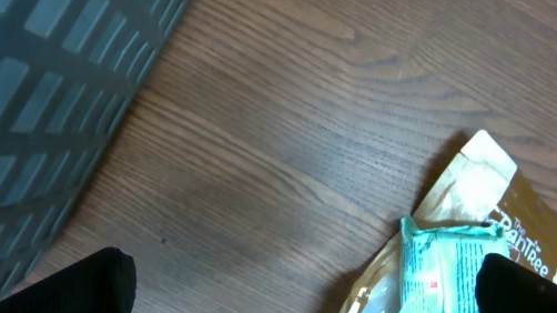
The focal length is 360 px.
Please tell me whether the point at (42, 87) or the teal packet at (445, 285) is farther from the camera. The teal packet at (445, 285), it's more distant.
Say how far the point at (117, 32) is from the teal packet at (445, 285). My estimate is 25.8 cm.
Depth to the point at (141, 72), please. That's 25.5 cm.
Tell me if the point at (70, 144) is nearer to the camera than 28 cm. yes
